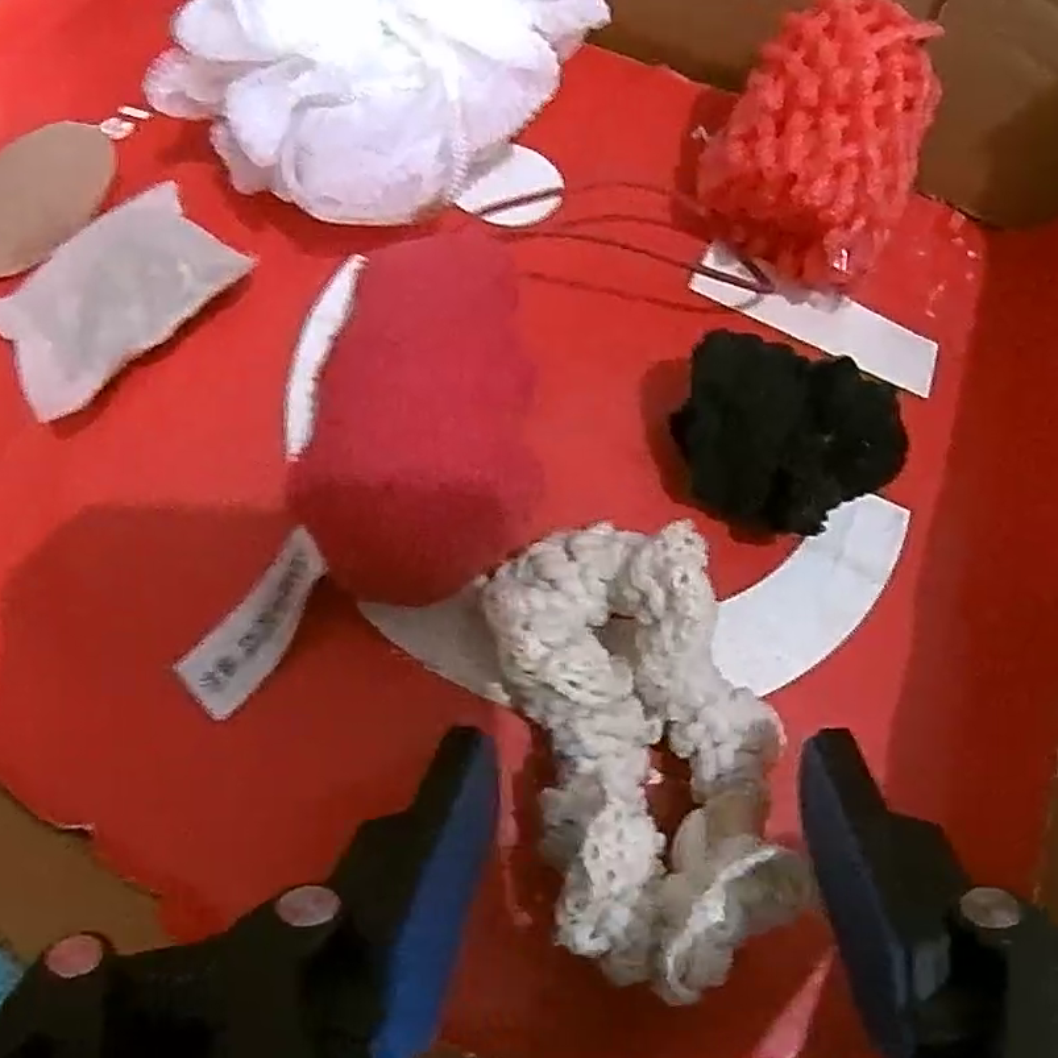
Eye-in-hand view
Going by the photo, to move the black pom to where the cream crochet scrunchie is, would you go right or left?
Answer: left
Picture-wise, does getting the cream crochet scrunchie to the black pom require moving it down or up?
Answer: up
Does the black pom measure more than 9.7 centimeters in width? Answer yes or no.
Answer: no
